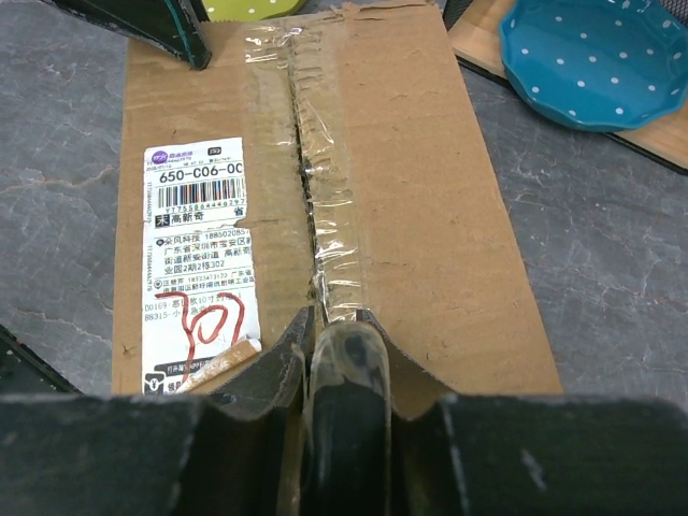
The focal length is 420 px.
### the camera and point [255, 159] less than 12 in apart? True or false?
true

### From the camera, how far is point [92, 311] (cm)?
37.6

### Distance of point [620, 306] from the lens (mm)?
375

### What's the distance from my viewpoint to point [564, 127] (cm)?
44.2

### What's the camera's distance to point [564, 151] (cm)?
43.1

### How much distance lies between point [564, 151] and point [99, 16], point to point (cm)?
41.7

